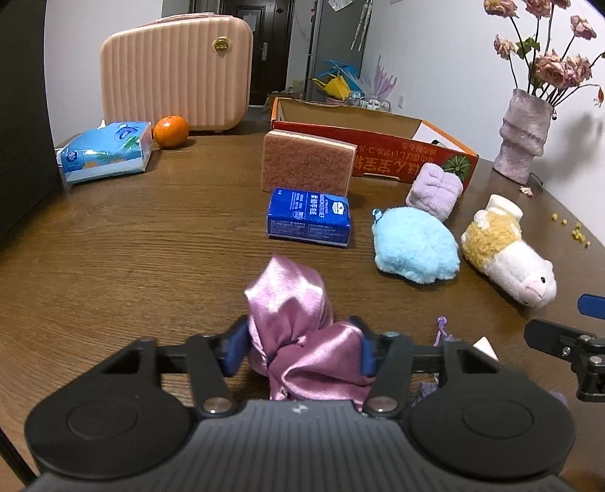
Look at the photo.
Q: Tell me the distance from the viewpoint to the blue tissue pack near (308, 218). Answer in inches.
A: About 9.6 inches.
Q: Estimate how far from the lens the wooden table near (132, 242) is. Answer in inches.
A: About 9.1 inches.
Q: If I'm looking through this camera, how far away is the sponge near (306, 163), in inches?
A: About 11.4 inches.
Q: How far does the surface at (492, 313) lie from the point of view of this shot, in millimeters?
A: About 209 millimeters.
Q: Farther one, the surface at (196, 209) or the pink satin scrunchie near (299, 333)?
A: The surface at (196, 209).
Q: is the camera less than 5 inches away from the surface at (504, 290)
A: No.
